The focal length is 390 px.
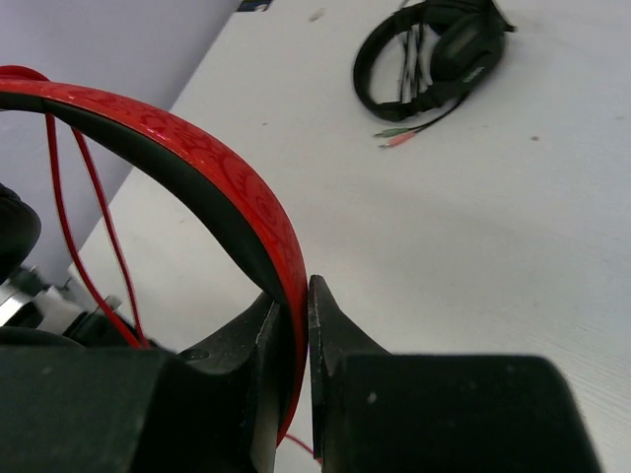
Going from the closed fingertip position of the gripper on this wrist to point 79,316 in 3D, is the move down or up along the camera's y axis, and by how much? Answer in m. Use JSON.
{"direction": "down", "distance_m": 0.039}

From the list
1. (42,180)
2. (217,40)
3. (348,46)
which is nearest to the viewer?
(348,46)

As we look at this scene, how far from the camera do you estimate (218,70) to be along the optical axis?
0.779 metres

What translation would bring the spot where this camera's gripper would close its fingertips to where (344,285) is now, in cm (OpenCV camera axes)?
(4.0, 3.4, 30.6)

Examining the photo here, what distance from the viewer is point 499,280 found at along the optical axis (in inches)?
14.71

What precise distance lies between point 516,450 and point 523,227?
401mm

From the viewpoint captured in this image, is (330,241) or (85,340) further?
(330,241)

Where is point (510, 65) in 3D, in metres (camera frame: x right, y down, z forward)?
(0.231, -0.210, 0.455)

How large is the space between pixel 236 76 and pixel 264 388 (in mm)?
759

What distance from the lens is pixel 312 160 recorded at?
0.557m

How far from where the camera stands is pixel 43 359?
3.3 centimetres

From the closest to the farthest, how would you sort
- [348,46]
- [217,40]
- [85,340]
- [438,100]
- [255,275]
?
1. [255,275]
2. [85,340]
3. [438,100]
4. [348,46]
5. [217,40]

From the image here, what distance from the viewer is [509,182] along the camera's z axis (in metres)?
0.404

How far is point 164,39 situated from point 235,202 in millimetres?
877

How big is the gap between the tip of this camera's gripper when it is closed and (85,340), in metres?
0.213

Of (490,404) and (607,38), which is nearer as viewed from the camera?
(490,404)

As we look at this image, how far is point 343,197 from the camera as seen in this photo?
1.653 feet

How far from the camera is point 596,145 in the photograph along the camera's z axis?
375 millimetres

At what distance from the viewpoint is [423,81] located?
0.484 meters

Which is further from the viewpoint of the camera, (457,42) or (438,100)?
(438,100)

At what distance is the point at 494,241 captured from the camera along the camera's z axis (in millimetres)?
389

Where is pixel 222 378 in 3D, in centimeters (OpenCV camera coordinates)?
(-1.1, 1.5, 4.3)

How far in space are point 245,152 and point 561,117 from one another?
1.452 ft

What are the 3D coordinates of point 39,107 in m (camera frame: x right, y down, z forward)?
(-0.073, -0.035, 0.101)

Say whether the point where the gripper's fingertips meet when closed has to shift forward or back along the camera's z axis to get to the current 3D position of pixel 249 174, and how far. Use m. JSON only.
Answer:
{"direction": "back", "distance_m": 0.036}

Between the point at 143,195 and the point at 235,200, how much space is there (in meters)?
0.714

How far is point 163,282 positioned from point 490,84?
1.783ft
